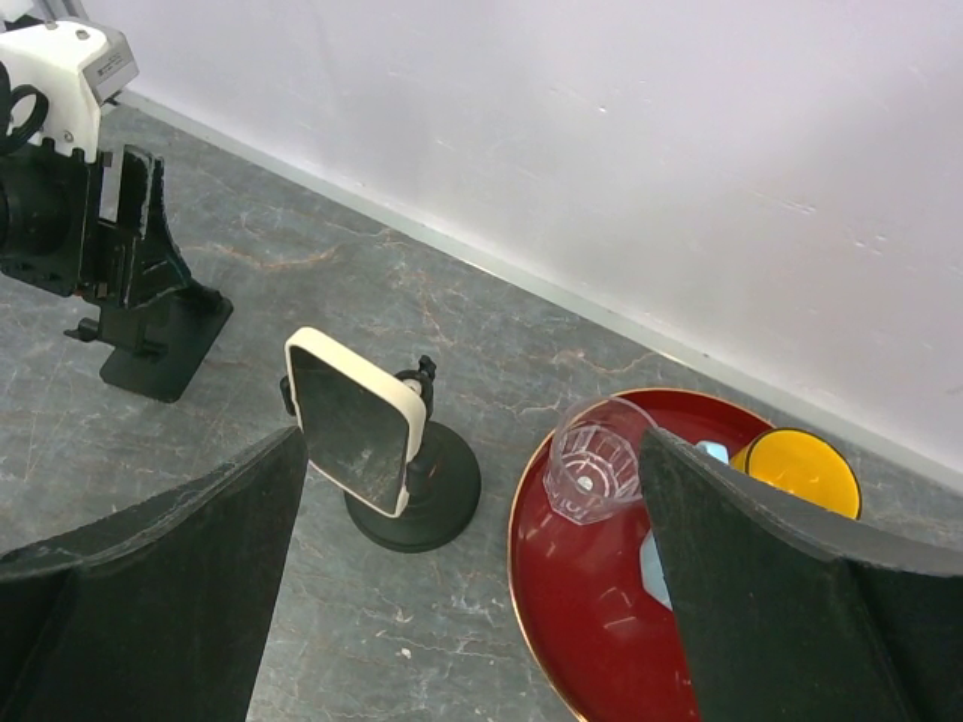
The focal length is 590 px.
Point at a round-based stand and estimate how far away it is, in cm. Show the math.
Location: (446, 489)
Opposite edges: (372, 539), (472, 453)
Apparent size = sqrt((472 - 372)**2 + (539 - 453)**2) = 132 px
Real size ~ 10.6 cm
Distance from the camera = focal length * real size / apparent size = 590 * 10.6 / 132 = 47.4 cm
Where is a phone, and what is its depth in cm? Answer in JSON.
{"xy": [363, 417], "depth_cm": 29.0}
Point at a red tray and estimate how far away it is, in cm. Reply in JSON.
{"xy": [604, 640], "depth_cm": 44.1}
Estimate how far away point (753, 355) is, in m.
0.580
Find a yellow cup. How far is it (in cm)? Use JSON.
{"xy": [790, 459], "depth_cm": 46.3}
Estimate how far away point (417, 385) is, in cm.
34.0
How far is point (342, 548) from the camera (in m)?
0.459
